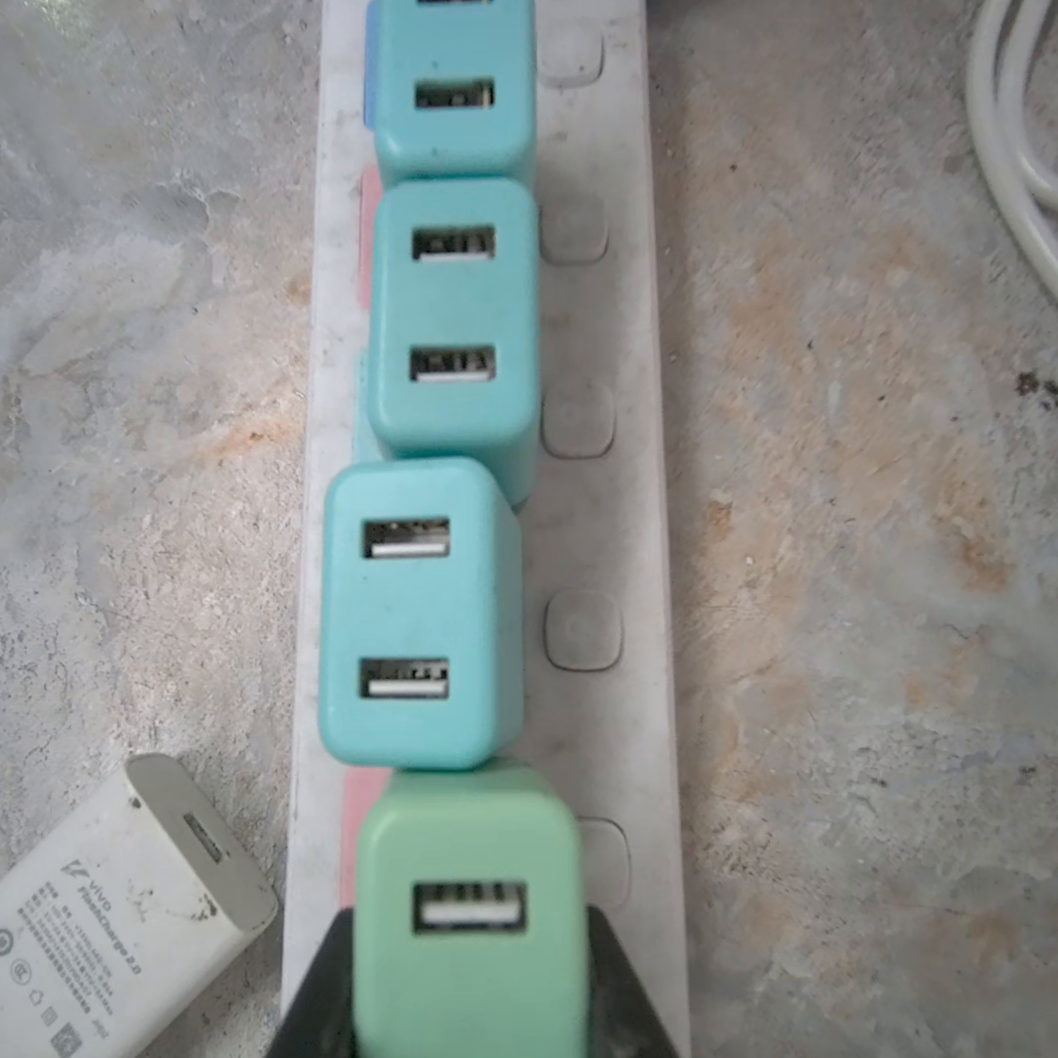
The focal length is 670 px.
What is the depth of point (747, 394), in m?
0.181
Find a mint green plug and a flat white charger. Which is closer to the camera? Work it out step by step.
Mint green plug: at (467, 949), depth ≈ 7.7 cm
Flat white charger: at (96, 945), depth ≈ 14.1 cm
Comparison: 7.7 < 14.1
Answer: mint green plug
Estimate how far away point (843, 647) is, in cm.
16.9
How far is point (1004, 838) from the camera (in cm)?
16.0
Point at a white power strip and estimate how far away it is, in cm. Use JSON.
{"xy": [608, 534], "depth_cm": 14.6}
